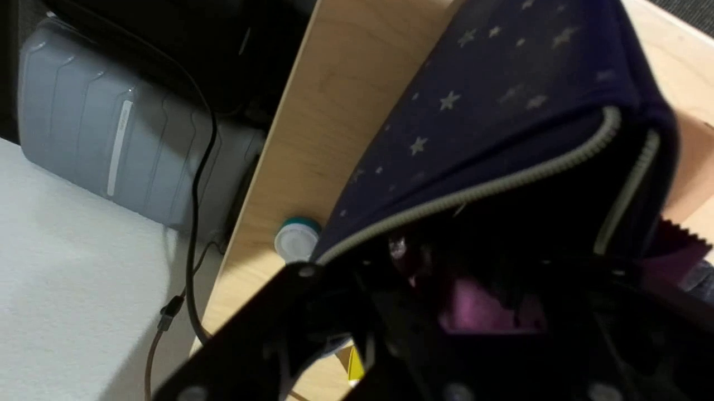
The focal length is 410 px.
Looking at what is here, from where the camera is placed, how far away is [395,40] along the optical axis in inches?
8.01

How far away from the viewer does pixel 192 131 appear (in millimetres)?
858

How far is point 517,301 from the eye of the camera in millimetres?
131

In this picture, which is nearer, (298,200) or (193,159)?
(298,200)

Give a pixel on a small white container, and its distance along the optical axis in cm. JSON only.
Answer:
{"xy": [296, 239], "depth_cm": 25.8}

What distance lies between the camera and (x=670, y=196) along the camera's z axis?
164mm

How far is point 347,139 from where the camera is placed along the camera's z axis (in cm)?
23.4

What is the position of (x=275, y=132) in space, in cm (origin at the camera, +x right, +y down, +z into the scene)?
(-4.8, -4.0, 23.5)

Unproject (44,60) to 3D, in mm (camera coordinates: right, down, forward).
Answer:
(-616, -276, 800)

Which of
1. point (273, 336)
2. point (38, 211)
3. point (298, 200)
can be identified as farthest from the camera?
point (38, 211)

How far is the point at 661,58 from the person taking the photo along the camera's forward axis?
0.20 m

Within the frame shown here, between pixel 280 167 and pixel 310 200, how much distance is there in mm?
28

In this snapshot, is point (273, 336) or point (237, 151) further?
point (237, 151)

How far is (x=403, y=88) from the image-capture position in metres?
0.22

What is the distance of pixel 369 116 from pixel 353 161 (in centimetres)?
3.0

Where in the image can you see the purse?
[502,84]

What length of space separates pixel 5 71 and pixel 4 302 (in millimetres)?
499

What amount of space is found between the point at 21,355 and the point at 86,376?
108 millimetres

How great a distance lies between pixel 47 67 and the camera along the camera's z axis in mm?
806
